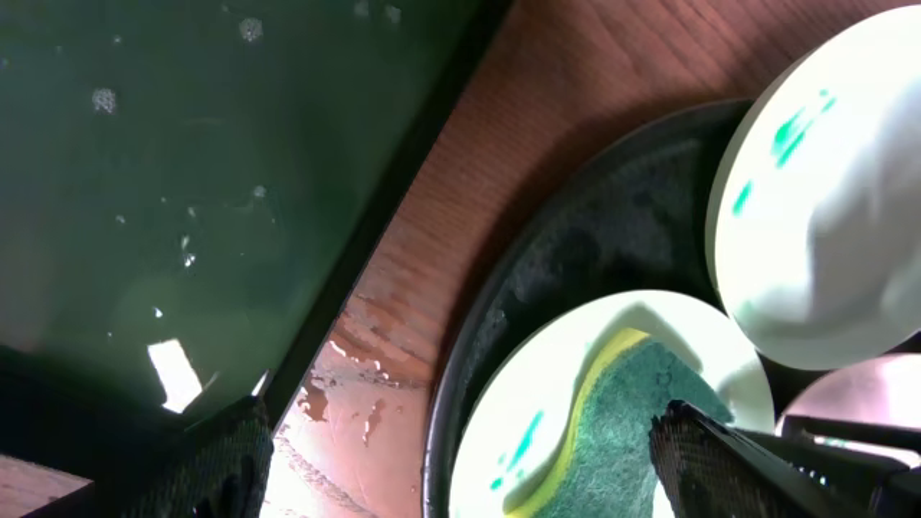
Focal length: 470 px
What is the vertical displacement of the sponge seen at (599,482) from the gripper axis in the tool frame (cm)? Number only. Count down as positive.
11.2
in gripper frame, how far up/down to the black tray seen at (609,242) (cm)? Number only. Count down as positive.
2.3
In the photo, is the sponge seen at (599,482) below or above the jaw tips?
below
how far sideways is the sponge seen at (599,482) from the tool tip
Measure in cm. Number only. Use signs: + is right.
6.3
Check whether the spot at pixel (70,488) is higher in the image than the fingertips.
no
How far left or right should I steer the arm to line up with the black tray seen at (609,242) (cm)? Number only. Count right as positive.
7.4
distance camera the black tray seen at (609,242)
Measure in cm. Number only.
23.3
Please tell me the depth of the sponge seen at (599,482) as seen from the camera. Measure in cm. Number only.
21.1
